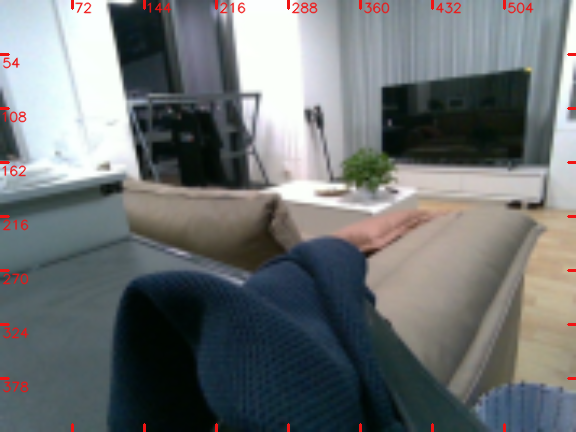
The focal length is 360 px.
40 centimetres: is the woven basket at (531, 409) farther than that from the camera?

yes

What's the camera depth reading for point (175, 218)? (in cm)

88.7 centimetres

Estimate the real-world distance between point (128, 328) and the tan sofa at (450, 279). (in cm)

73.6 centimetres

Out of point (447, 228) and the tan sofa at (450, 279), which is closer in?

the tan sofa at (450, 279)

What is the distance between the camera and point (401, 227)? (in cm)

122.9 centimetres

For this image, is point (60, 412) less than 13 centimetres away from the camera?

no

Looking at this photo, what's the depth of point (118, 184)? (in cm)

70.8 centimetres

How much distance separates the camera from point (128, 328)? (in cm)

7.2 centimetres

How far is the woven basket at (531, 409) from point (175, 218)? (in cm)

97.2 centimetres

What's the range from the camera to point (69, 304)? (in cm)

45.9 centimetres

